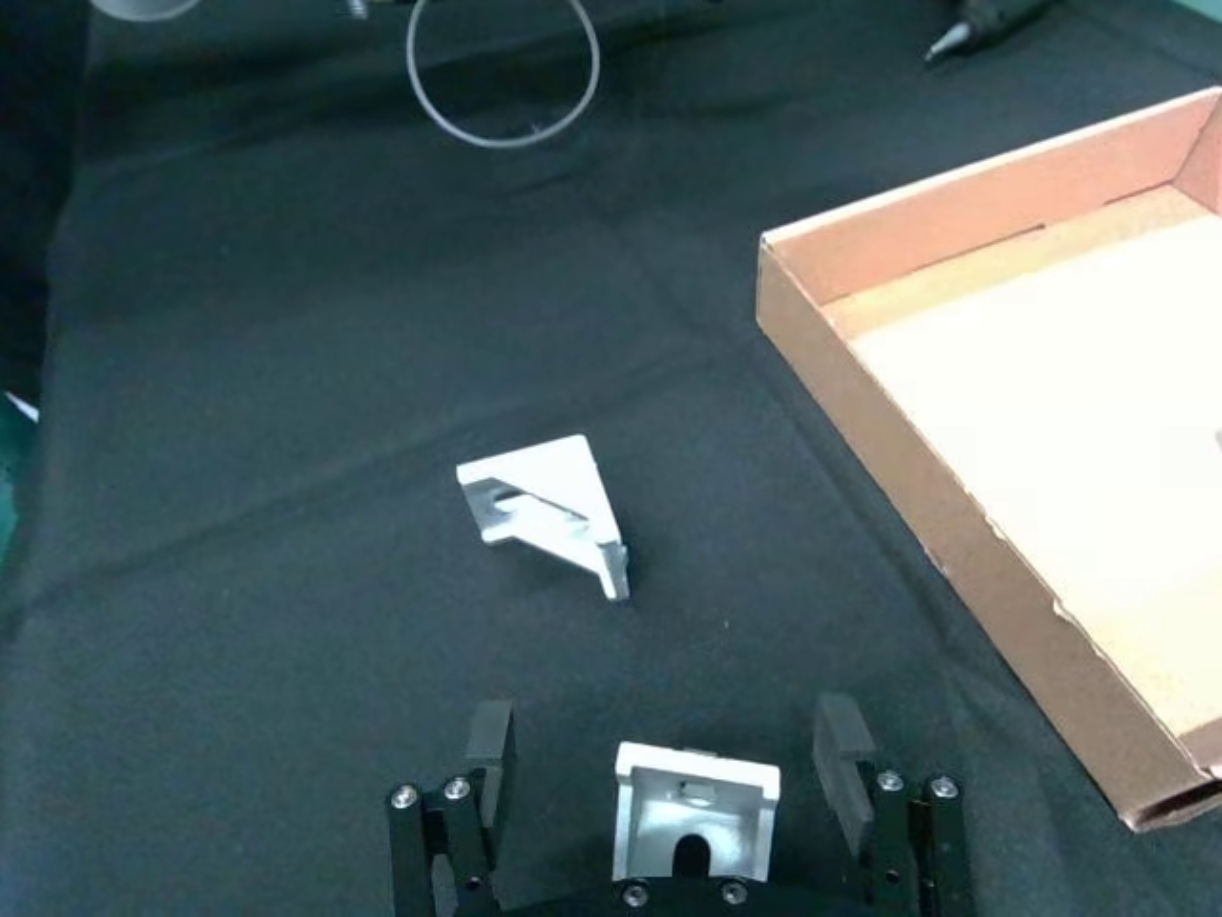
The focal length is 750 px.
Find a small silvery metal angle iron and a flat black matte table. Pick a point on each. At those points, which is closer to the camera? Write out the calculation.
Small silvery metal angle iron: pixel (695, 818), depth: about 18.3 cm
Flat black matte table: pixel (230, 574), depth: about 25.0 cm
Comparison: 18.3 < 25.0
Closer to the camera: small silvery metal angle iron
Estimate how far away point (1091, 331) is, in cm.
27.8
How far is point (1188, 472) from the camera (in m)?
0.24
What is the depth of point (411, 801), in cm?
13.1
